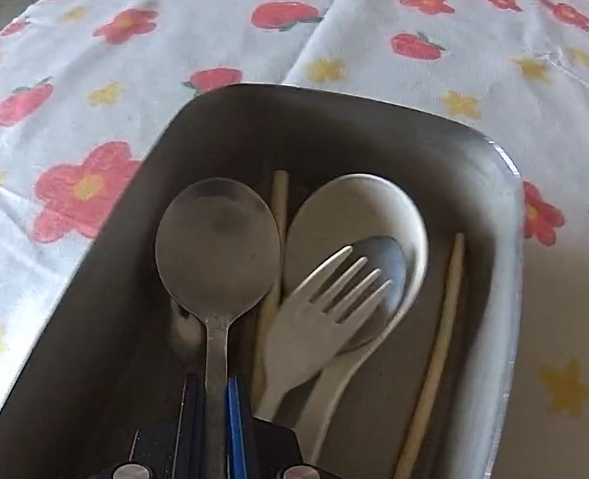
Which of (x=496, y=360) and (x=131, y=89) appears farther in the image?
(x=131, y=89)

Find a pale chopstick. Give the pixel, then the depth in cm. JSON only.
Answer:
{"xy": [443, 345], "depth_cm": 15.2}

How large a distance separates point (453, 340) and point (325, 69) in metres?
0.175

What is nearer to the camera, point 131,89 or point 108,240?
point 108,240

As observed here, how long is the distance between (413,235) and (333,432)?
70 millimetres

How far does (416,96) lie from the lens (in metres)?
0.240

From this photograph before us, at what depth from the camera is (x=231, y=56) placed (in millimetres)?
271

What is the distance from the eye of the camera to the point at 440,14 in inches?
11.89

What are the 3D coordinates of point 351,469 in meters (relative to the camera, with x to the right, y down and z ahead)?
(0.021, 0.074, 0.132)

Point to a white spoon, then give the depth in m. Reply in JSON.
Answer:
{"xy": [362, 211], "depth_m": 0.155}

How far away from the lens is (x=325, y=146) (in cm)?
16.8

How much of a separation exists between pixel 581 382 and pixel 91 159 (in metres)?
0.259

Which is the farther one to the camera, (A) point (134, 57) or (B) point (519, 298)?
(A) point (134, 57)

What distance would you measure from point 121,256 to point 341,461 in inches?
3.89

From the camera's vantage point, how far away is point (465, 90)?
245 millimetres

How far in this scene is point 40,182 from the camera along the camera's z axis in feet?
0.709

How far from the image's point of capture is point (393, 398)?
0.475 ft

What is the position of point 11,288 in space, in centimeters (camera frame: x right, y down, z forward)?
(-13.2, 2.1, 17.8)

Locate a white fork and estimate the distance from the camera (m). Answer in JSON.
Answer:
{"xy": [319, 313], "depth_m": 0.142}

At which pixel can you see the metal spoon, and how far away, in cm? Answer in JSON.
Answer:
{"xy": [218, 248], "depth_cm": 14.4}

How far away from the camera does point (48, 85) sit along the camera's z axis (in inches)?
10.83
